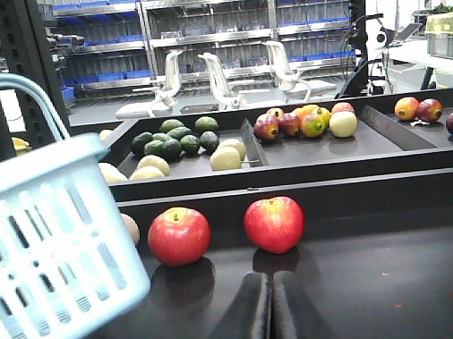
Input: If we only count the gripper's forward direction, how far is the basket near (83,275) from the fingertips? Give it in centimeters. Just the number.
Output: 24.1
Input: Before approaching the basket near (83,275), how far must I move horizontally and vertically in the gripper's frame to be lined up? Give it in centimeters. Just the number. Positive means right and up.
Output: -16.0, -13.5
